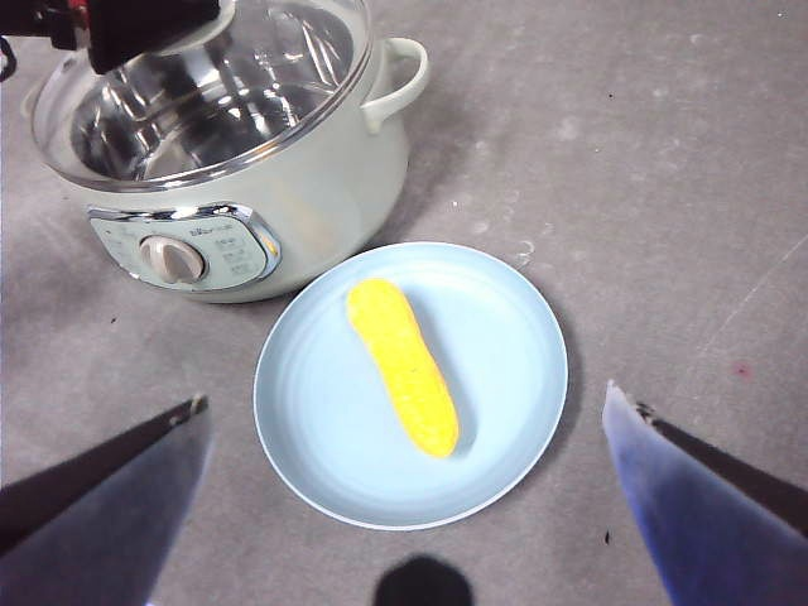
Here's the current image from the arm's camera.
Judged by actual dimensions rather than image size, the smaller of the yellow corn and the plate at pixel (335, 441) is the yellow corn.
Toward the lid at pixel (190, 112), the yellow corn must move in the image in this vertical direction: up.
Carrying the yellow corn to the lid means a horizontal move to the left in the frame.
